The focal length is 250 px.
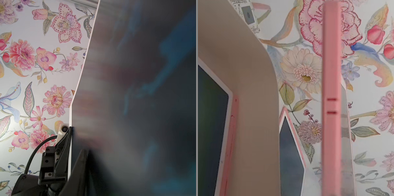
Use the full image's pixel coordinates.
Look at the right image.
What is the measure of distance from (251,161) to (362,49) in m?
0.35

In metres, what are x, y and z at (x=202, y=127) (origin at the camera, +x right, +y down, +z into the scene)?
(-0.095, 0.028, 0.277)

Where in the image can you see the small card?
[245,13]

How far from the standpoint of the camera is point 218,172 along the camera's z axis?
0.29 m

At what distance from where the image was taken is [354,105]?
2.125 ft

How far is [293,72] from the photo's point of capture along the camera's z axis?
60.5 centimetres

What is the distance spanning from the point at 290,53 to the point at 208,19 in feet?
1.01

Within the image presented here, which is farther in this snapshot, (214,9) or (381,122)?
(381,122)

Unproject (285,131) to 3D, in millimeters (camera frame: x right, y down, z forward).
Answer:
(-19, 70, 572)

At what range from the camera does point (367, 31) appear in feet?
1.70

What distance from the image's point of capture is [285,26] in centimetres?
53.6

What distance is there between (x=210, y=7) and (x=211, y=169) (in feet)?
0.52

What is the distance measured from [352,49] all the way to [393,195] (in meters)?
0.60

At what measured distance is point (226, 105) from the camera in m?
0.33

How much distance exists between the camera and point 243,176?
321 millimetres

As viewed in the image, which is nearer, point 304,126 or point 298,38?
point 298,38

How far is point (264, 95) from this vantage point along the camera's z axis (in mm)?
355

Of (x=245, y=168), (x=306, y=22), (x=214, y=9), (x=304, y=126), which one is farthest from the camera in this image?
(x=304, y=126)
